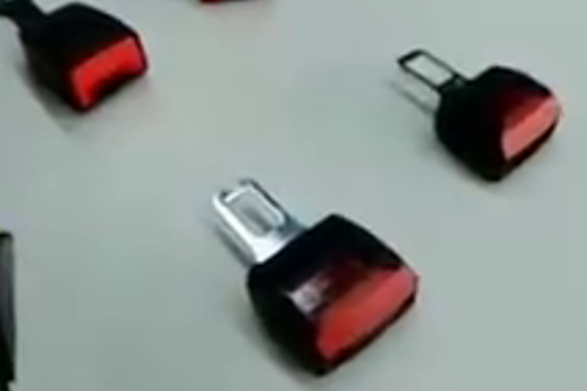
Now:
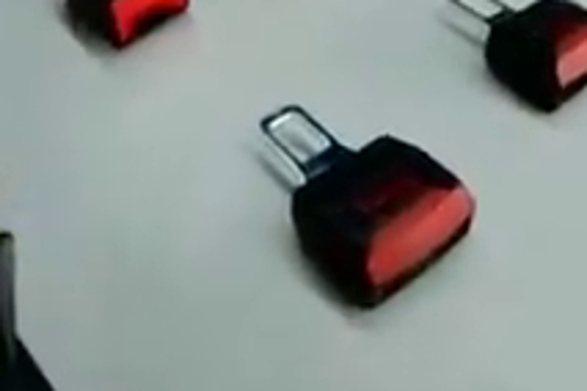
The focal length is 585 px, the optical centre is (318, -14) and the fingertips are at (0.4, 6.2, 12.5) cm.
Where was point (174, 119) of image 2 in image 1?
[135, 188]
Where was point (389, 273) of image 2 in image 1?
[338, 346]
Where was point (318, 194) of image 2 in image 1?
[272, 271]
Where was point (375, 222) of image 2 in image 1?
[324, 300]
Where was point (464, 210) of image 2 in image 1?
[407, 288]
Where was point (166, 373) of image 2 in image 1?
out of view
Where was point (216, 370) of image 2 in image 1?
out of view
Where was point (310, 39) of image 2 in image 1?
[266, 104]
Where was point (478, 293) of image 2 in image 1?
[425, 360]
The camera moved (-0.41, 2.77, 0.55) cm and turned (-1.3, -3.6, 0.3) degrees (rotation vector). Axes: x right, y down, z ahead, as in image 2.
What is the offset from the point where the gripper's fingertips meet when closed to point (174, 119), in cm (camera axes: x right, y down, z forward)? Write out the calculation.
Same point in image 1: (135, 188)
Lens distortion: too large to triangulate
Depth ≈ 24.7 cm
Right of the camera ≈ -6.3 cm
Down from the camera ≈ 5.9 cm
From the fingertips = (right, down, depth) − fingertips = (-6.3, 5.9, 24.7) − (0.4, 6.2, 12.5) = (-6.7, -0.3, 12.2) cm
Would the fingertips close on that exact spot? no
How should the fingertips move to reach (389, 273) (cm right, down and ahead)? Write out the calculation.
Same point in image 1: (338, 346)
Lens distortion: too large to triangulate
Depth ≈ 16.5 cm
Right of the camera ≈ 2.2 cm
Down from the camera ≈ 8.9 cm
From the fingertips = (right, down, depth) − fingertips = (2.2, 8.9, 16.5) − (0.4, 6.2, 12.5) = (1.8, 2.7, 4.0) cm
Would the fingertips close on that exact spot? no
